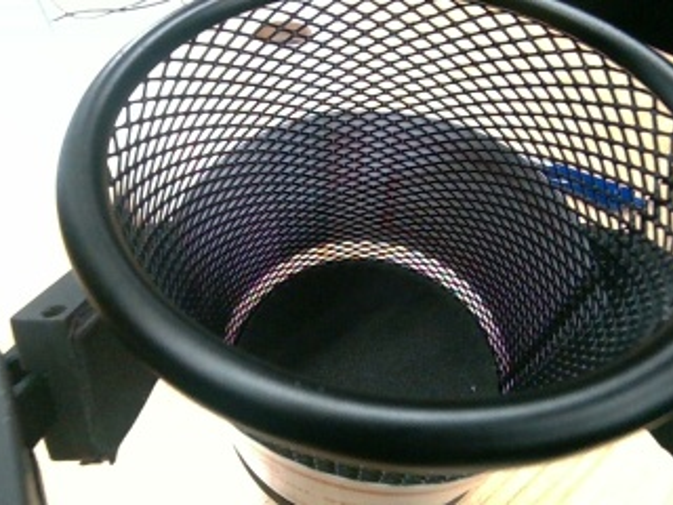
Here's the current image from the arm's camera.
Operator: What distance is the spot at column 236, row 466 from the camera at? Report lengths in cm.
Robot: 16.5
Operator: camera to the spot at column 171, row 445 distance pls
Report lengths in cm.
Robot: 17.0
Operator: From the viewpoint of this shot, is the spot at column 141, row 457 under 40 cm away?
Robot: yes
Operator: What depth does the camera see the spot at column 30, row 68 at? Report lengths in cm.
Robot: 34.4
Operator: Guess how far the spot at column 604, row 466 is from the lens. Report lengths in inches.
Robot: 6.5
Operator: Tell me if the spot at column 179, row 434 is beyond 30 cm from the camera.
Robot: no
